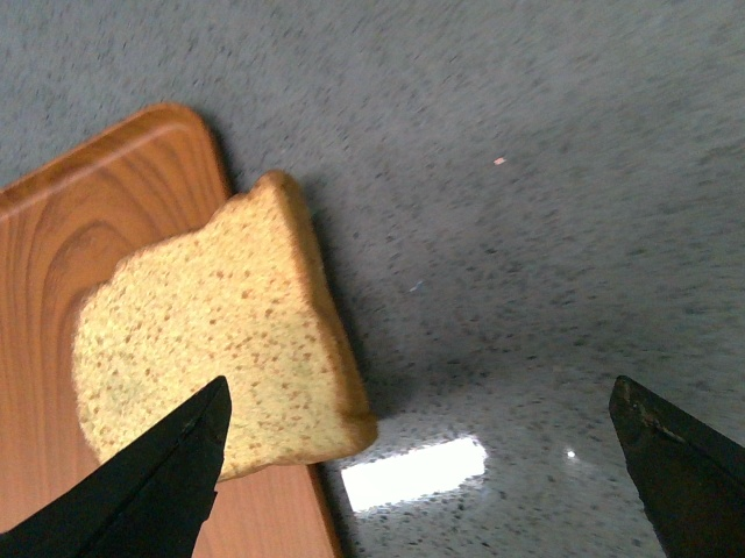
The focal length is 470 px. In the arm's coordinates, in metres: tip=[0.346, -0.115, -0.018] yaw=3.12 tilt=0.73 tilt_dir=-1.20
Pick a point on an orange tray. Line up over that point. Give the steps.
Orange tray: at (82, 233)
Going straight down, the gripper lands at: (466, 371)
Offset right in the image: about -0.202 m
Offset up in the image: about 0.068 m
Image right, in the arm's axes = (cos(yaw), sin(yaw)) = (cos(3.12), sin(3.12)) = (-1.000, 0.022)
Image up, in the arm's axes = (-sin(yaw), cos(yaw)) = (-0.022, -1.000)
Move = offset right * image right + offset up * image up = -0.202 * (-1.000, 0.022) + 0.068 * (-0.022, -1.000) = (0.201, -0.072) m
Goal = tip + move = (0.346, -0.115) + (0.201, -0.072) = (0.547, -0.187) m
Distance to move = sqrt(0.201^2 + (-0.072)^2) = 0.214 m
Already lined up (within 0.02 m)? 0.214 >= 0.02, so no
